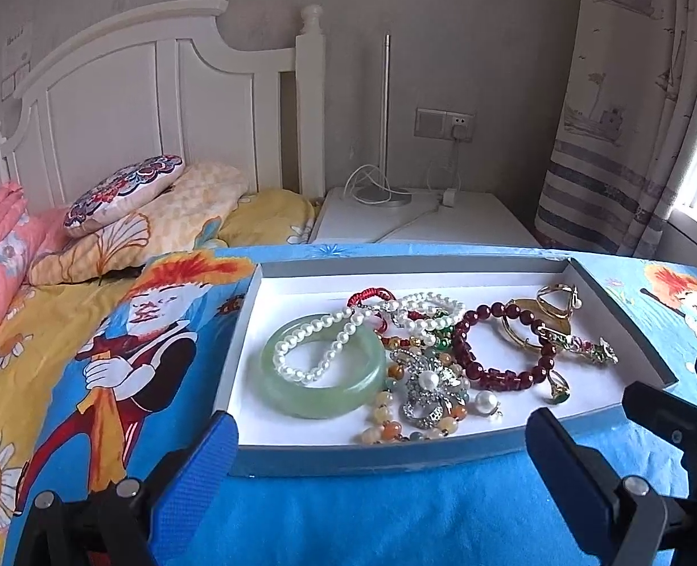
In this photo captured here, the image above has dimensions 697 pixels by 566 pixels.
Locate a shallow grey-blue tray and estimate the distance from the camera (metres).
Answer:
(361, 461), 0.148 metres

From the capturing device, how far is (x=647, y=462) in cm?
13.7

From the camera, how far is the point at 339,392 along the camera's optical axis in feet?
0.600

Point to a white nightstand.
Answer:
(424, 220)

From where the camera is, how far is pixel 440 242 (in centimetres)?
70.5

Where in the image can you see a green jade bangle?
[321,391]

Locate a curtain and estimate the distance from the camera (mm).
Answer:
(640, 112), 507 mm

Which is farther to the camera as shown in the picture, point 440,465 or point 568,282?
point 568,282

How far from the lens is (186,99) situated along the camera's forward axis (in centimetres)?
86.5

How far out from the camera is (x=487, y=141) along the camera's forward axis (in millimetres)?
935

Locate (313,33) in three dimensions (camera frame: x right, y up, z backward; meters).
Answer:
(-0.109, 0.661, -0.756)

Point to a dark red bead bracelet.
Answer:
(503, 354)

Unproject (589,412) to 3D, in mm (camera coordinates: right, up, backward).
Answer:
(127, -67, -144)

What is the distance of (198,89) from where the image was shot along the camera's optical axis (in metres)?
0.851

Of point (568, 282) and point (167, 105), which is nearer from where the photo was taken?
point (568, 282)

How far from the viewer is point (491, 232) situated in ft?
2.472

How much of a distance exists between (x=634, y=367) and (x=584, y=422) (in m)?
0.098

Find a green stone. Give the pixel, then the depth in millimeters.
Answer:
(559,388), 183 millimeters

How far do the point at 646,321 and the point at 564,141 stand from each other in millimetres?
608

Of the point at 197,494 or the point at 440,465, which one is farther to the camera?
the point at 440,465

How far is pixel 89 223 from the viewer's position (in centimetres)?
66.2

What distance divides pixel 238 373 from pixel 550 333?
21.1cm

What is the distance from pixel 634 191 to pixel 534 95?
456 millimetres
